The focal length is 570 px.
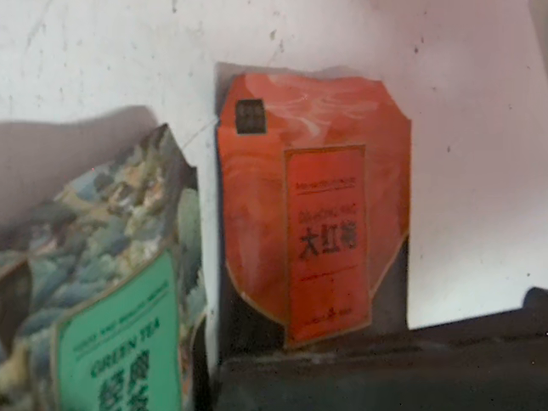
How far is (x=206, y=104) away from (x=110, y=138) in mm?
31

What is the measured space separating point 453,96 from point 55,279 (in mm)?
200

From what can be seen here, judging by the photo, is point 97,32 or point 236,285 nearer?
point 97,32

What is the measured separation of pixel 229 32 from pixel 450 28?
0.423 feet

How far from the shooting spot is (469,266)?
0.277 meters

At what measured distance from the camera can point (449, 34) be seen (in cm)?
24.5

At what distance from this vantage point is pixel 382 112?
0.183 meters

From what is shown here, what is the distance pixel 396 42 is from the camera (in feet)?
0.689

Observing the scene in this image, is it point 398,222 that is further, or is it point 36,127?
point 398,222

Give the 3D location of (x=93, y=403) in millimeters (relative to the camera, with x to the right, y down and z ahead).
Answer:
(-28, 30, 89)

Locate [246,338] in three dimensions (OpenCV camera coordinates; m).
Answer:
(-0.008, 0.031, 0.156)

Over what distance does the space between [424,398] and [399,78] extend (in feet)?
0.353

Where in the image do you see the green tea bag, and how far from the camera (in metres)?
[121, 351], 0.097 metres

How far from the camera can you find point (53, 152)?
0.330ft

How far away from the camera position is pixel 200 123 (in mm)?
135

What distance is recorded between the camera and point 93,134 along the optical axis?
108 millimetres

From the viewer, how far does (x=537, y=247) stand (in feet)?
1.143

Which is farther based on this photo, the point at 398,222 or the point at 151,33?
the point at 398,222
